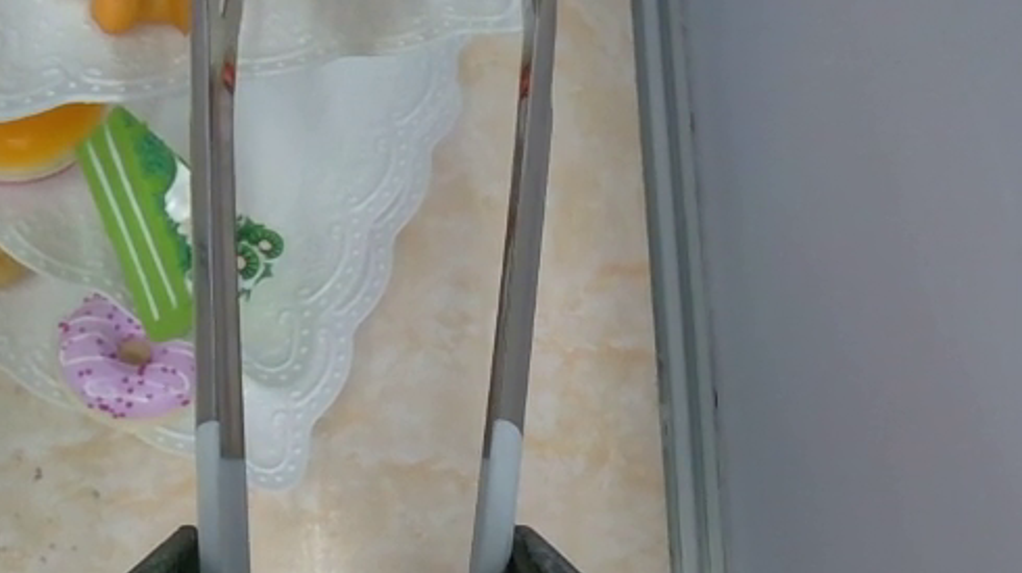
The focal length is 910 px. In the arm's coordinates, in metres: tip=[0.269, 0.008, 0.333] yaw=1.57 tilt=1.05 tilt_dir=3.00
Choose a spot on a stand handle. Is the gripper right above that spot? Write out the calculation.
Stand handle: pixel (222, 534)
Going straight down, the gripper lands at: (216, 557)
Gap right in the picture ~ -0.024 m
Gap up in the picture ~ 0.000 m
Picture right, in the arm's axes = (cos(yaw), sin(yaw)) = (cos(1.57), sin(1.57)) = (0.001, 1.000)
Picture up, in the arm's axes = (-sin(yaw), cos(yaw)) = (-1.000, 0.001)
Move = gap right * picture right + gap up * picture up = -0.024 * (0.001, 1.000) + 0.000 * (-1.000, 0.001) = (0.000, -0.024) m
New position = tip + move = (0.269, 0.008) + (0.000, -0.024) = (0.269, -0.016) m
Distance to move = sqrt(0.000**2 + (-0.024)**2) = 0.024 m
Lined up (within 0.02 m)? 0.024 >= 0.02, so no
